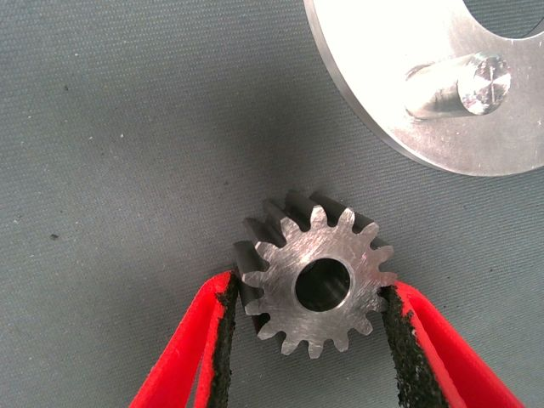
What is the distance between the camera and point x=254, y=212 (inches)? Roughly is fine. Reply in plain English. -> From the look of it, point x=254, y=212 is 4 in from the camera.
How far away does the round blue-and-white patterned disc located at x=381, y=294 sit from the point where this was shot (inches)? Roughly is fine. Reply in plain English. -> There isn't a round blue-and-white patterned disc in this view.
How far away does point x=331, y=78 sit from the point where this was shot (inches)? Roughly is fine. Reply in plain English. -> Looking through the camera, point x=331, y=78 is about 4 in away.
How far is the small planetary gear from me, looking through this camera (inches)? Roughly is fine. Reply in plain English. -> Measured from the camera, the small planetary gear is 4 in away.
